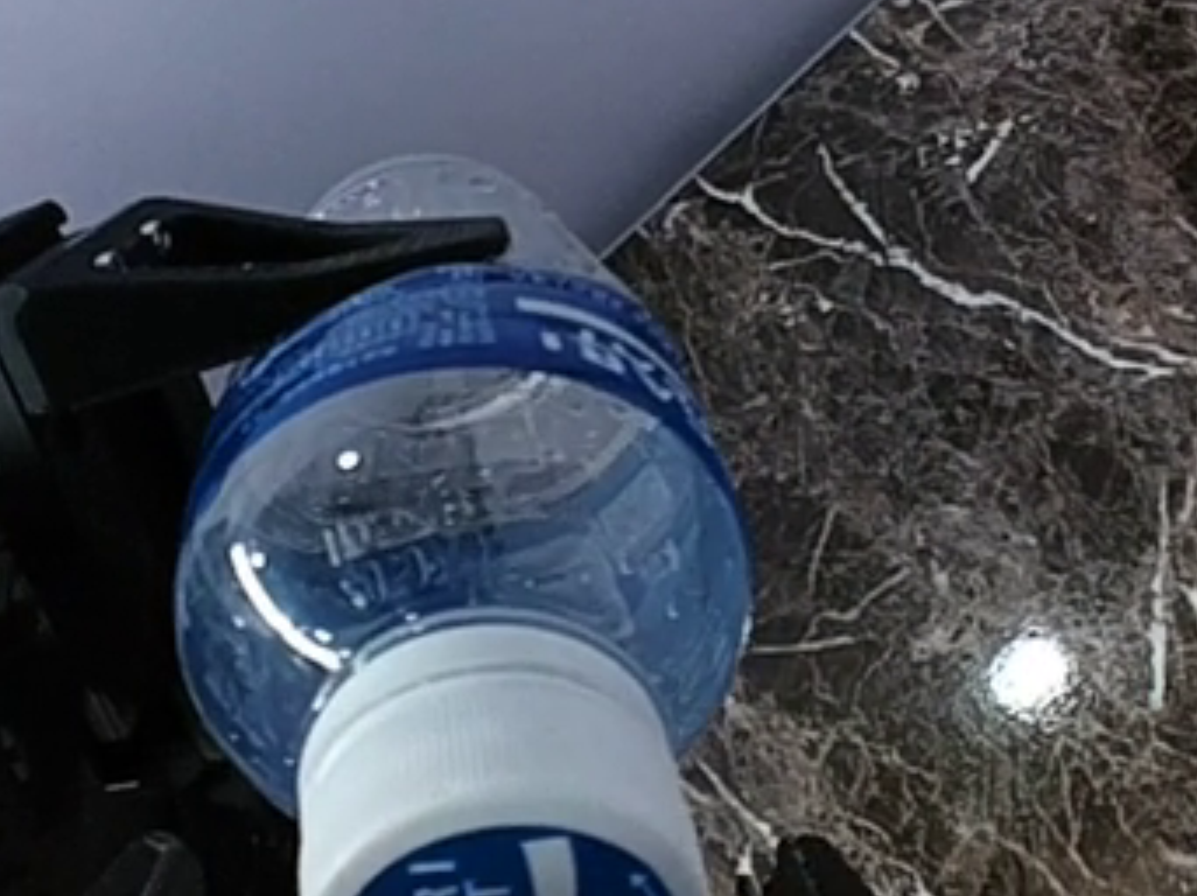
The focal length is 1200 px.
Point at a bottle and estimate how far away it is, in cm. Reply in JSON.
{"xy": [467, 565], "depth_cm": 11.0}
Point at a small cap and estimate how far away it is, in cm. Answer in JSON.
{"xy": [498, 845], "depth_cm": 7.2}
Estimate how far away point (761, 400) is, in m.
0.52
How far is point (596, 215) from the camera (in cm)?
67.6
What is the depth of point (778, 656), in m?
0.44
